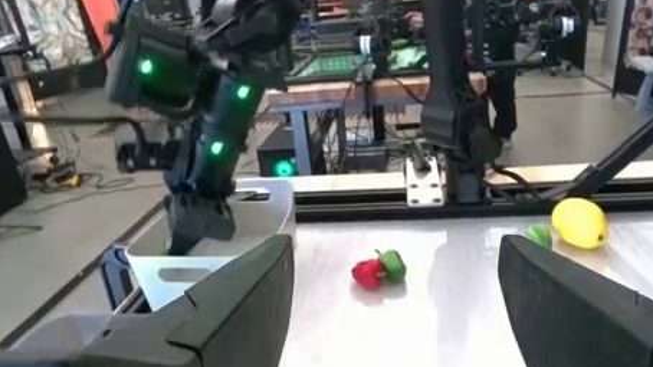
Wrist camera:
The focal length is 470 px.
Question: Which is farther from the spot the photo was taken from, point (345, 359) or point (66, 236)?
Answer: Point (66, 236).

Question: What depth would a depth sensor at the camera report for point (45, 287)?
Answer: Approx. 2.27 m.

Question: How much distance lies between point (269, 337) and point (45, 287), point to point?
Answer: Approx. 2.58 m.

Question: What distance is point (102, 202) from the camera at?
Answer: Approx. 3.15 m.

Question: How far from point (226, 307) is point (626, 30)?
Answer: Approx. 4.42 m.

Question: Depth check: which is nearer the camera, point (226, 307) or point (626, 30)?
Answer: Point (226, 307).

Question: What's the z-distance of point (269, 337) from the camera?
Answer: Approx. 0.09 m.

